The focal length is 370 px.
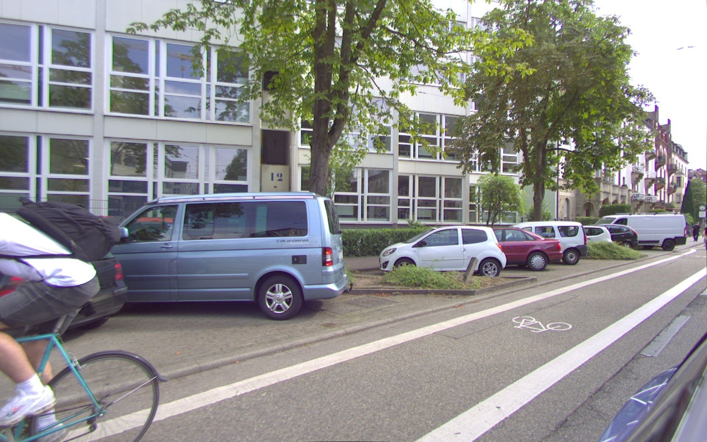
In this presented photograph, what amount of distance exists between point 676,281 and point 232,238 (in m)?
11.3

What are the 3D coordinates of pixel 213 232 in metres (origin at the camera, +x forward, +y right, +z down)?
(5.85, -2.16, 0.25)

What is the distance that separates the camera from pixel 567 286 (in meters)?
8.92

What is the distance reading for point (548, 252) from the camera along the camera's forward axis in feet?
39.7

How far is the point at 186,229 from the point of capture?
6.02 meters

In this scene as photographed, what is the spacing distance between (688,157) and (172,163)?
101499mm

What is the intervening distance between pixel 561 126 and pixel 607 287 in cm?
1160

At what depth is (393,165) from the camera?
19.9 metres

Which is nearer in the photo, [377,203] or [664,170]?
[377,203]

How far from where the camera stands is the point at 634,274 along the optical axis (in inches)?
438

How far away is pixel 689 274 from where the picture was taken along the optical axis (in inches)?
435

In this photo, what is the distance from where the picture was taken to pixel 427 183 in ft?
89.0

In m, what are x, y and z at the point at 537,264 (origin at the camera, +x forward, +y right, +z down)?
(12.03, 6.20, 1.52)

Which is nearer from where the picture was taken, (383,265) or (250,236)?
(250,236)

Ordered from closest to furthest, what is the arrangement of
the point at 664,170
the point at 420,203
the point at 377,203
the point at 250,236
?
the point at 250,236, the point at 377,203, the point at 420,203, the point at 664,170

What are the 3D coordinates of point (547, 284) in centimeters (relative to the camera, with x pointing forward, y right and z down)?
(913, 497, 164)

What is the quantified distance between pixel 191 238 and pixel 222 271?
0.74m

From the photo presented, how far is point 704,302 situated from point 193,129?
15312 mm

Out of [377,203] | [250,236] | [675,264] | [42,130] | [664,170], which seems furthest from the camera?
[664,170]

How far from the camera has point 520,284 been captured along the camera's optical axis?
349 inches

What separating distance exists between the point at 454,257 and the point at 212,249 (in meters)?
6.77

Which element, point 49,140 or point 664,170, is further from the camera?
point 664,170

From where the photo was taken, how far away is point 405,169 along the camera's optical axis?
21.9 meters
